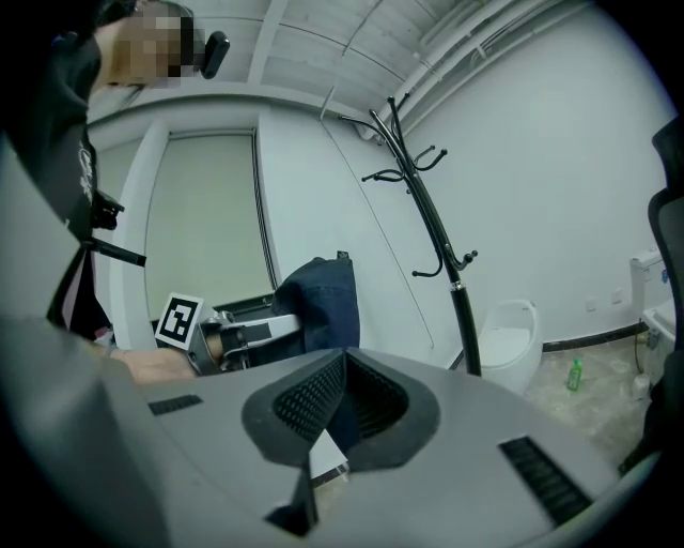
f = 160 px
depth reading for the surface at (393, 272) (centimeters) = 114
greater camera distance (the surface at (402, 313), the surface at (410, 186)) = surface at (402, 313)
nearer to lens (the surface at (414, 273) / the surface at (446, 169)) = surface at (414, 273)
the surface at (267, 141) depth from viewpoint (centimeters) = 91
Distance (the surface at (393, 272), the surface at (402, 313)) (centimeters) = 30
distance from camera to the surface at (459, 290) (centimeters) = 43
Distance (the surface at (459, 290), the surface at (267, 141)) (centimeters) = 141
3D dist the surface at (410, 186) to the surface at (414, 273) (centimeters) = 30
